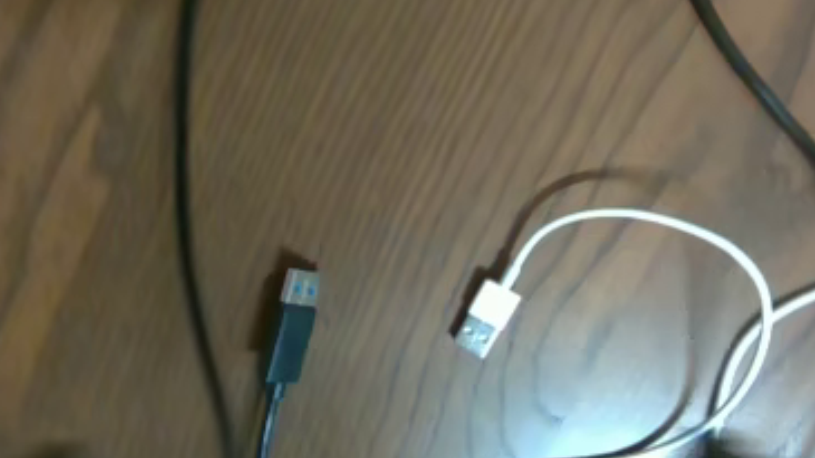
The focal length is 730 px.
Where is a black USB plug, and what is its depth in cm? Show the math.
Location: (300, 280)
Opposite edges: (281, 382), (305, 271)
Apparent size = √((305 − 281)² + (382 − 271)²) = 114 px
True size ≈ 4.0 cm
Depth = focal length × true size ÷ apparent size = 730 × 4.0 ÷ 114 = 25.6 cm
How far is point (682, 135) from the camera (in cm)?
24.7
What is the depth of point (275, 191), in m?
0.250
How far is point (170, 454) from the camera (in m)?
0.263
